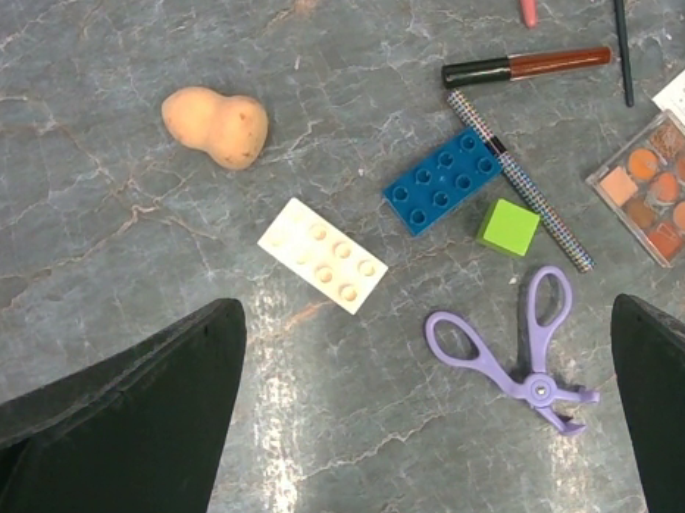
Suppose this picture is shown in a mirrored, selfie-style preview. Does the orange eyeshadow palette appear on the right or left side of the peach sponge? left
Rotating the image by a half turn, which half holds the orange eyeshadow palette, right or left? left
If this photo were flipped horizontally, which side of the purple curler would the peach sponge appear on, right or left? right
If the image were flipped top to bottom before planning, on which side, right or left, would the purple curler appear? right
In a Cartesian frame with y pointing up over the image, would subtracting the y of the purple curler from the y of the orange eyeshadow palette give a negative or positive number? positive
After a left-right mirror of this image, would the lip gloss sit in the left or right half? left
